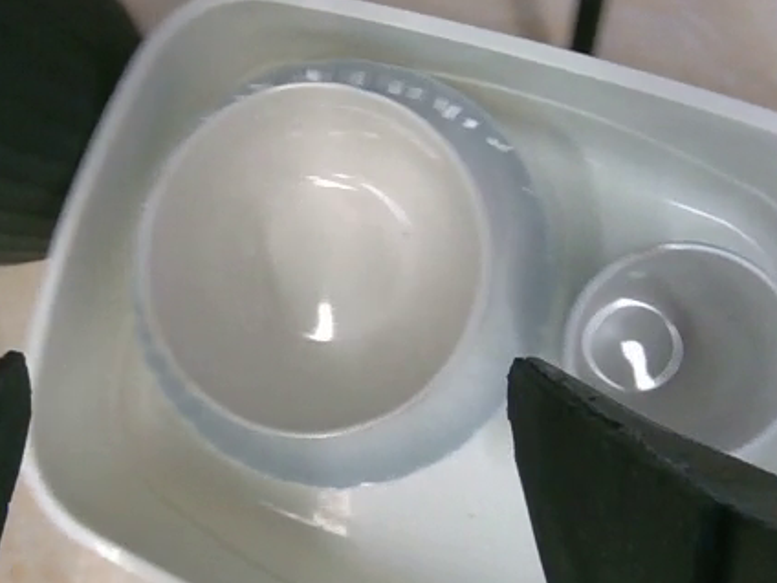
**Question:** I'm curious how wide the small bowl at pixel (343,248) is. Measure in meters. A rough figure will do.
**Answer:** About 0.19 m

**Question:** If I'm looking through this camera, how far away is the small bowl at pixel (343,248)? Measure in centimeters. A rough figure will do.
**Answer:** About 42 cm

